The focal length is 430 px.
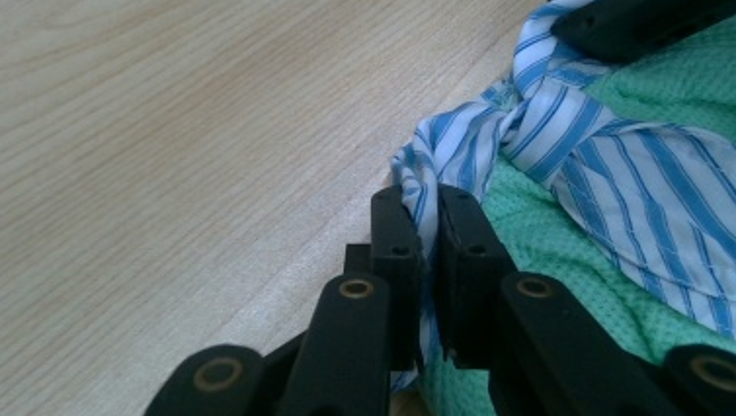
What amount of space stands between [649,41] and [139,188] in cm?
13.6

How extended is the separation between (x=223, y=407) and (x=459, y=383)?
0.05m

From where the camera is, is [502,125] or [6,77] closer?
[502,125]

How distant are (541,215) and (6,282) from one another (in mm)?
132

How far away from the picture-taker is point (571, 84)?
10.5 centimetres

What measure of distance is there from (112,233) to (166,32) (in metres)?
0.06

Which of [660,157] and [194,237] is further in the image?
[194,237]

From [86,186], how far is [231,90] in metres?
0.05

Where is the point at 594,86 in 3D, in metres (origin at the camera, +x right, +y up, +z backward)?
(0.055, 0.029, -0.101)

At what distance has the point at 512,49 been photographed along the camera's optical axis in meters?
0.13

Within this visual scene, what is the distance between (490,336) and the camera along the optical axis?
0.240 ft

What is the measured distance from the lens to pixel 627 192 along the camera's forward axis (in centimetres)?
8.9

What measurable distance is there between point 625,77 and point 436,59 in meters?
0.05

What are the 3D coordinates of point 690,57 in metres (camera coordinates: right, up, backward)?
(0.083, 0.039, -0.105)

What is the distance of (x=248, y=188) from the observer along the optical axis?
4.58 inches

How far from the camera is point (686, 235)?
0.09 metres

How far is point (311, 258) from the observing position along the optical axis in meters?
0.11

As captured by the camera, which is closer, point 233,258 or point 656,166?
point 656,166

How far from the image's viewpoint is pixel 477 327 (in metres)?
0.07

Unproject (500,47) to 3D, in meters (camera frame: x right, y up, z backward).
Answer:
(0.042, 0.050, -0.130)

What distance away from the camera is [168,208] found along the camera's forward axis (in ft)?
0.37
